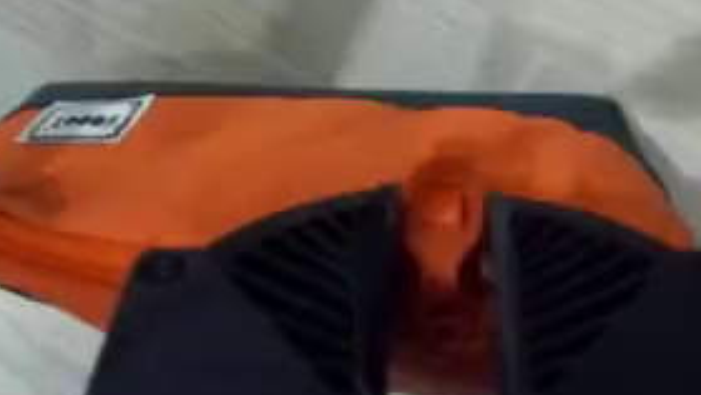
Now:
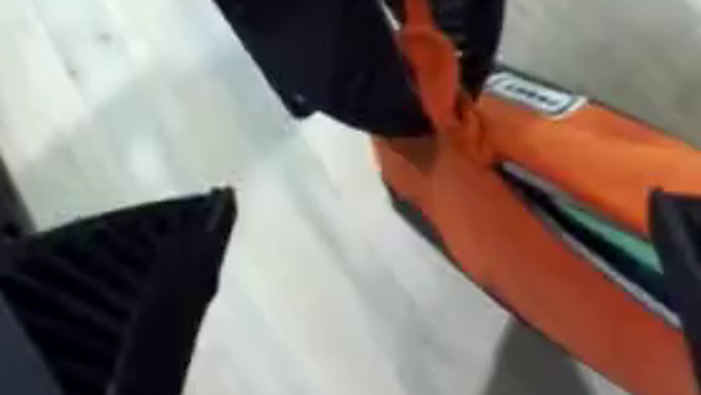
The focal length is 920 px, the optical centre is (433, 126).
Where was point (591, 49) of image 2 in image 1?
[167, 13]
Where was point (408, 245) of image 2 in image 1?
[58, 308]
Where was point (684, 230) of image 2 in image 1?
on the gripper
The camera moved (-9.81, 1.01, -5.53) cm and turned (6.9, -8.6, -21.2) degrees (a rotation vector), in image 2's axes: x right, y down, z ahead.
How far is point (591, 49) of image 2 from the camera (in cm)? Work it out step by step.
Match in image 1: (167, 13)
Lens distortion: small
Without the rotation = (167, 13) rotated by (-6.9, 8.6, 21.2) degrees = (347, 64)
Disparity in x = 347 − 591 = -244 px
Pixels from centre = 347 − 433 = -86 px
Depth = (focal length × move right − pixels from centre × move ahead) ÷ disparity = (920 × (-9.81) − (-86) × (-5.53)) ÷ (-244) = (-9025.2 − 475.58) ÷ (-244) = -9500.78 ÷ (-244) = 38.9 cm
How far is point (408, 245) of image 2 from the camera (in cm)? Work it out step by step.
Match in image 1: (58, 308)
Lens distortion: small
Without the rotation = (58, 308) rotated by (-6.9, 8.6, 21.2) degrees = (144, 290)
Disparity in x = 144 − 408 = -264 px
Pixels from centre = 144 − 433 = -289 px
Depth = (focal length × move right − pixels from centre × move ahead) ÷ disparity = (920 × (-9.81) − (-289) × (-5.53)) ÷ (-264) = (-9025.2 − 1598.17) ÷ (-264) = -10623.37 ÷ (-264) = 40.2 cm
